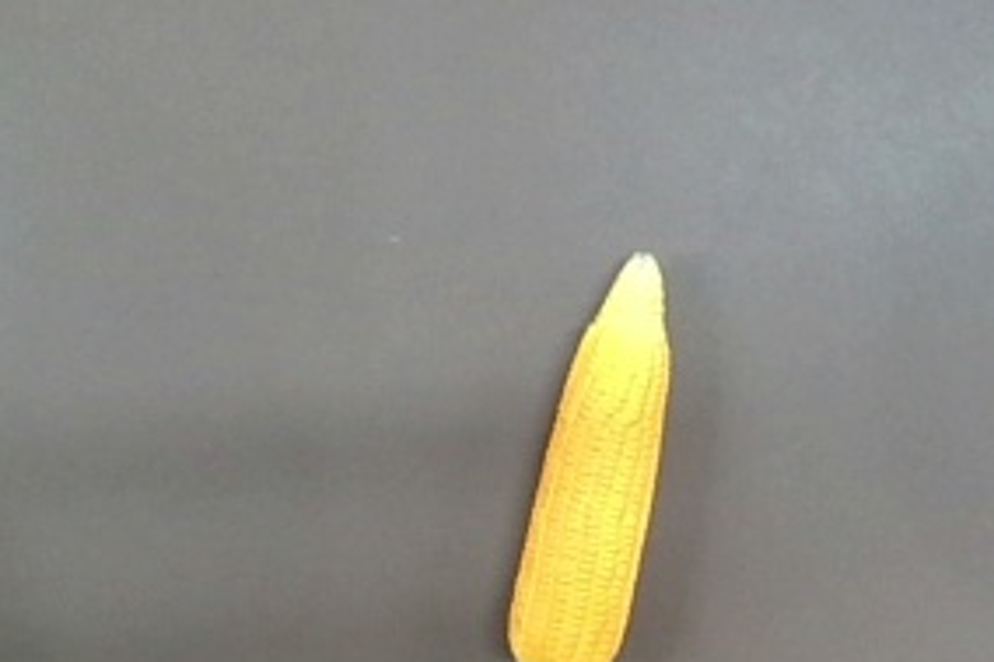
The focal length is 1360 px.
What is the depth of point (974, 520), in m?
0.599
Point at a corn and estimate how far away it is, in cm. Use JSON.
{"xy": [600, 471], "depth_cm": 55.8}
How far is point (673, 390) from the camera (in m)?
0.594
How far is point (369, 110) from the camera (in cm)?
57.8
